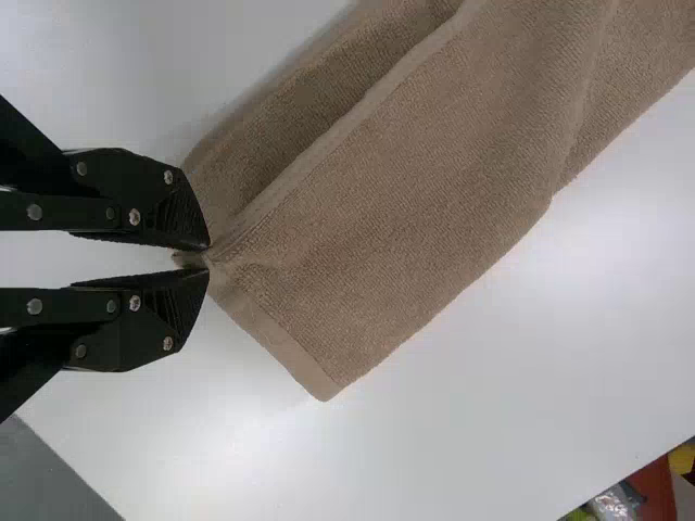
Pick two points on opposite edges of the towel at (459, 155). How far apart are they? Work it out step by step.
True size: about 16.8 cm
Edge pixels: (342, 24), (527, 231)
Size in the image = sqrt((527 - 342)^2 + (231 - 24)^2) = 278 px
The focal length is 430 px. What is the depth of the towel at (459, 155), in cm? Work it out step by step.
Depth = focal length * true size / size in the image = 430 * 16.8 / 278 = 26.0 cm
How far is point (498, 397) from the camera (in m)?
0.352
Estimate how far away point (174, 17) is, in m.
0.206
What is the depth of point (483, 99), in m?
0.253
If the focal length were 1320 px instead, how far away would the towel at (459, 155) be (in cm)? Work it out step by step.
Depth = focal length * true size / size in the image = 1320 * 16.8 / 278 = 79.8 cm
